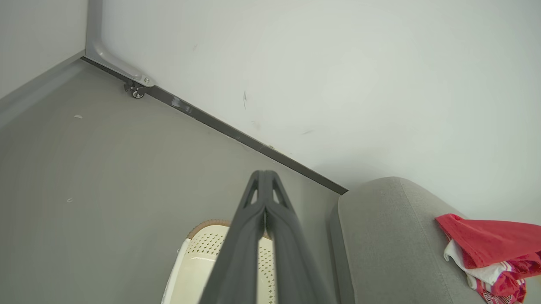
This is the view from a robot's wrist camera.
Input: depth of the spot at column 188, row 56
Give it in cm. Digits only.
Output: 69.3
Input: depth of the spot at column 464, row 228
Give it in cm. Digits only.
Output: 47.5
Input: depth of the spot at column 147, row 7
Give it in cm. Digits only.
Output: 61.0
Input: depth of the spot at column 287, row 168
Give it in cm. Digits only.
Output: 95.7
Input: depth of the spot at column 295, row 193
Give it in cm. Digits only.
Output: 88.2
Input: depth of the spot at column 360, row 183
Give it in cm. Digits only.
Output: 100.4
